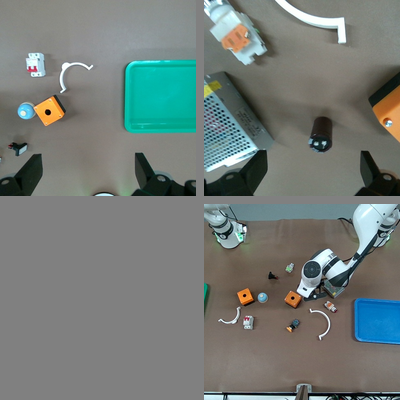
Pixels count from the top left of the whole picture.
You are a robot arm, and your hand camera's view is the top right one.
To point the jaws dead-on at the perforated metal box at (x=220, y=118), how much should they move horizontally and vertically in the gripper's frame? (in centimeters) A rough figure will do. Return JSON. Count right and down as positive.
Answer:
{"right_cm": -12, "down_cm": -3}
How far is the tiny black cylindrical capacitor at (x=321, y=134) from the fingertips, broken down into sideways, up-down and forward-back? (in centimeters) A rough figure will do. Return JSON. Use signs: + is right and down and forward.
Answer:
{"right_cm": 1, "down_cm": -2, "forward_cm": 3}
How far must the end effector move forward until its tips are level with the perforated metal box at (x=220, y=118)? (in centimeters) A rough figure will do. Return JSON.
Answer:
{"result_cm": 4}
